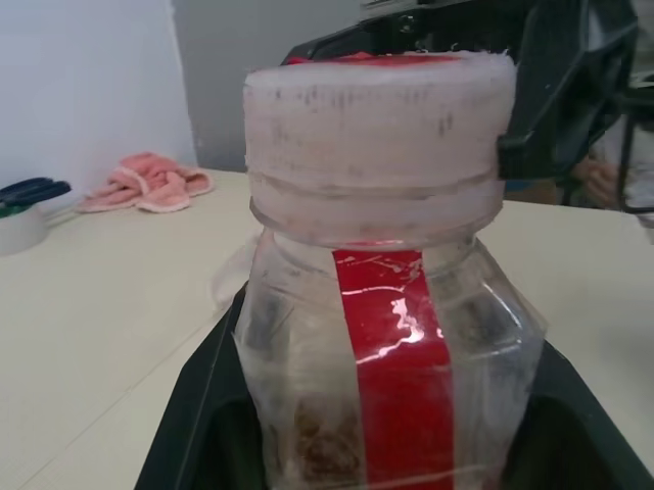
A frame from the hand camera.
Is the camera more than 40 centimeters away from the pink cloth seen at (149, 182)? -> yes
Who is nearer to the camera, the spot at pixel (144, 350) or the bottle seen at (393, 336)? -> the bottle seen at (393, 336)
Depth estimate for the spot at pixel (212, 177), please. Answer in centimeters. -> 75.2 centimeters
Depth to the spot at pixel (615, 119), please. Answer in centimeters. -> 9.3 centimeters
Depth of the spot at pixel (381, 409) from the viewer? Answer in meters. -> 0.055 meters
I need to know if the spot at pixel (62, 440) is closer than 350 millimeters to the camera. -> yes
